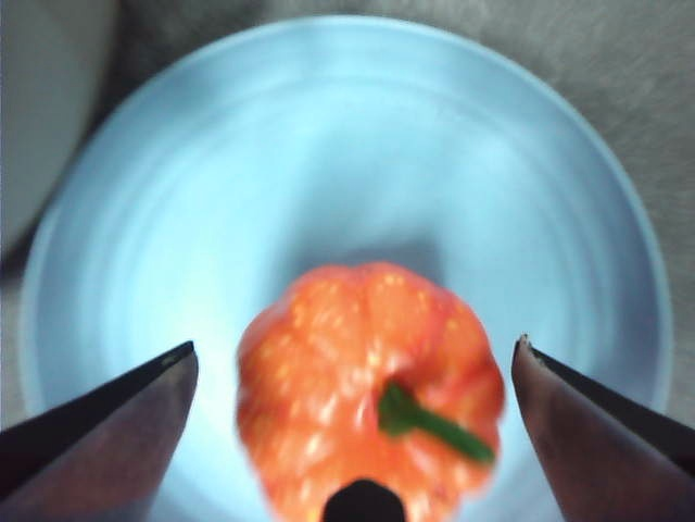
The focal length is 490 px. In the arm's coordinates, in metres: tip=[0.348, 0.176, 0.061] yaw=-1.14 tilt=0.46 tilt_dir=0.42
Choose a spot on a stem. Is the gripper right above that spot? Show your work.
Stem: at (402, 413)
Going straight down, the gripper lands at: (355, 354)
Error right in the image ~ 0.011 m
Error up in the image ~ -0.013 m
Image right, in the arm's axes = (cos(yaw), sin(yaw)) = (cos(-1.14), sin(-1.14)) = (0.418, -0.909)
Image up, in the arm's axes = (-sin(yaw), cos(yaw)) = (0.909, 0.418)
Move = error right * image right + error up * image up = 0.011 * (0.418, -0.909) + (-0.013) * (0.909, 0.418) = (-0.007, -0.015) m
Target = tip + move = (0.348, 0.176) + (-0.007, -0.015) = (0.341, 0.161) m
Distance to move = sqrt((-0.007)**2 + (-0.015)**2) = 0.017 m
Lined up (within 0.02 m)? 0.017 < 0.02, so yes
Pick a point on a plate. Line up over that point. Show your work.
Plate: at (305, 144)
Going straight down, the gripper lands at: (355, 354)
Error right in the image ~ -0.018 m
Error up in the image ~ 0.070 m
Image right, in the arm's axes = (cos(yaw), sin(yaw)) = (cos(-1.14), sin(-1.14)) = (0.418, -0.909)
Image up, in the arm's axes = (-sin(yaw), cos(yaw)) = (0.909, 0.418)
Move = error right * image right + error up * image up = -0.018 * (0.418, -0.909) + 0.070 * (0.909, 0.418) = (0.056, 0.046) m
Target = tip + move = (0.348, 0.176) + (0.056, 0.046) = (0.404, 0.222) m
Distance to move = sqrt(0.056**2 + 0.046**2) = 0.072 m
Lined up before the move (within 0.02 m)? 0.072 >= 0.02, so no
